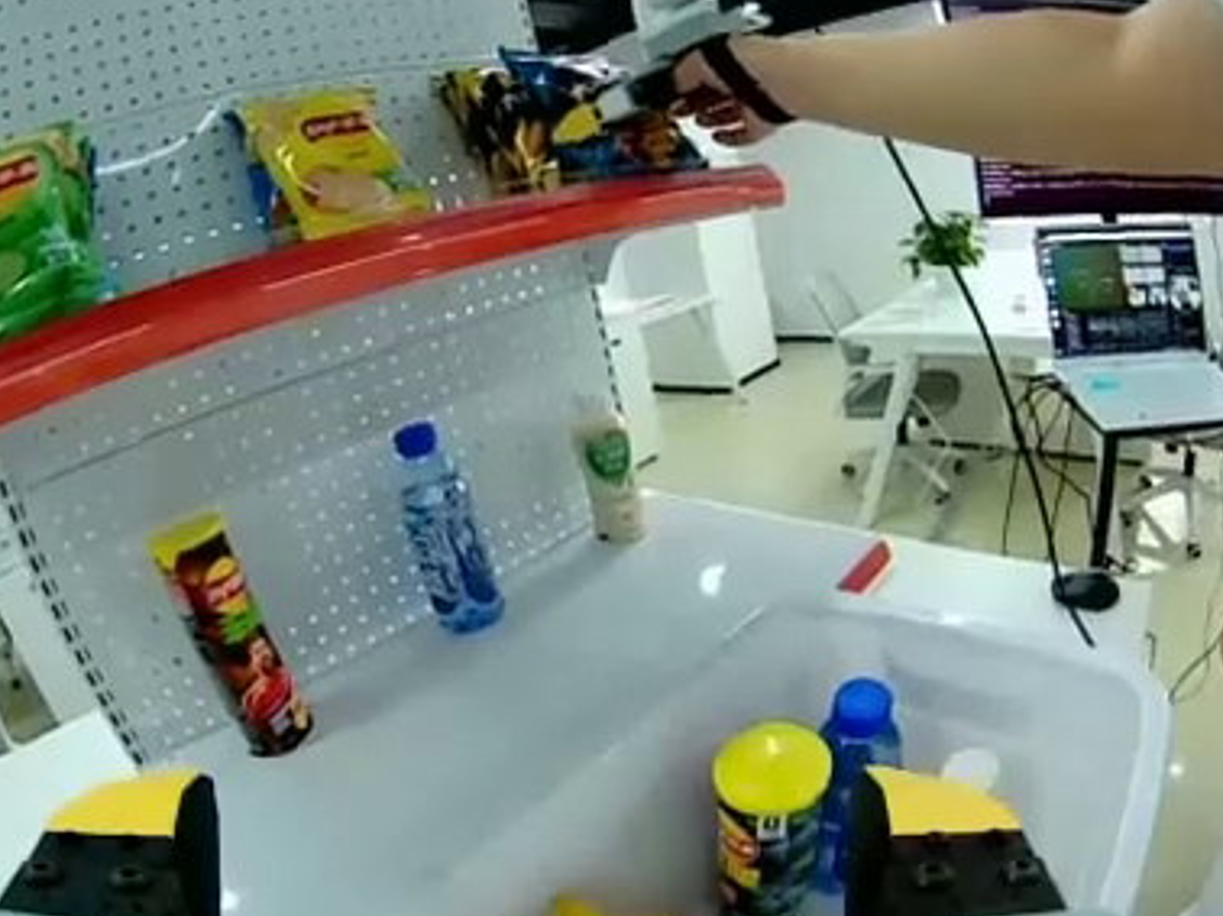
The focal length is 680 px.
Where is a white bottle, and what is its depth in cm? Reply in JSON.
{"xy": [603, 445], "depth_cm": 74.2}
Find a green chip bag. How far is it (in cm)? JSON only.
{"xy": [11, 218], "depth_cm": 28.8}
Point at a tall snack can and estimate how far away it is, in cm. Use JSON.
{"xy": [192, 551], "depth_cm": 47.3}
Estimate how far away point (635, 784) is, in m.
0.38
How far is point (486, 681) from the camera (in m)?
0.59
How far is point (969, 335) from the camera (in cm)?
190.2
